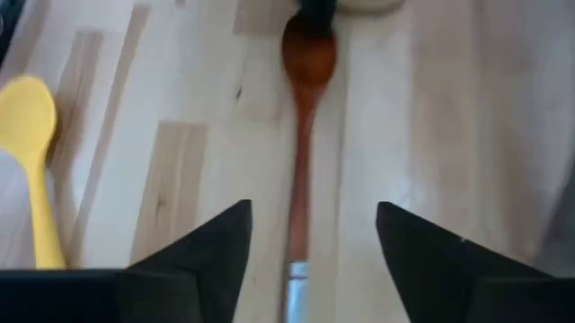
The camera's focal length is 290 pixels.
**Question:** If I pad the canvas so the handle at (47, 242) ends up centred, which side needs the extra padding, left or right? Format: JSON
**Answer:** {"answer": "left"}

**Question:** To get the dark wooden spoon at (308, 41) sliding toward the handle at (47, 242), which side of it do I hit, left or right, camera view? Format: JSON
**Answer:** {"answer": "right"}

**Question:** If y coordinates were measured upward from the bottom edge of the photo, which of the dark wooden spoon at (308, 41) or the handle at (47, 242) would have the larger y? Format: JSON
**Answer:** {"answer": "the dark wooden spoon"}

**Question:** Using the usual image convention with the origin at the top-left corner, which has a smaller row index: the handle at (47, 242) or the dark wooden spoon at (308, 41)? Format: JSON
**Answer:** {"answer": "the dark wooden spoon"}

